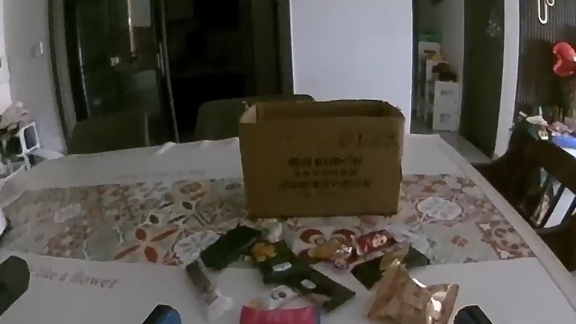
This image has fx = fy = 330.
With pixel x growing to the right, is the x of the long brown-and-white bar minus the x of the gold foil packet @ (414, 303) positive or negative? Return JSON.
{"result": "negative"}
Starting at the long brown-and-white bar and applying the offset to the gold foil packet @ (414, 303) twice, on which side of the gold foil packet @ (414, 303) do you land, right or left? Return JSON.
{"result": "right"}
